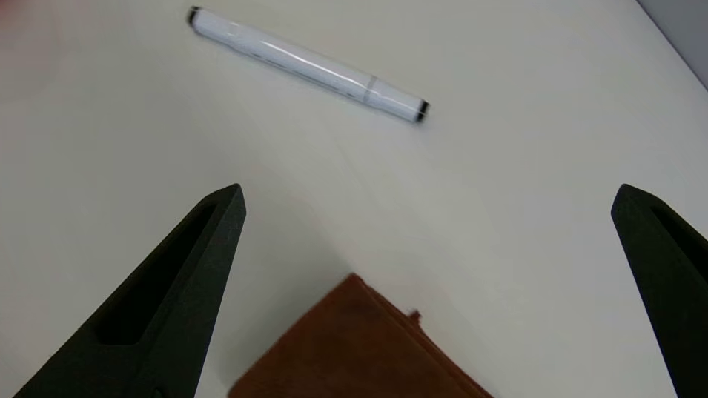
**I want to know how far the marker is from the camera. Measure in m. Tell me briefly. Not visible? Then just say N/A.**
0.306 metres from the camera.

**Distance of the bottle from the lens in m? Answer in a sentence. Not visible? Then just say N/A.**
N/A

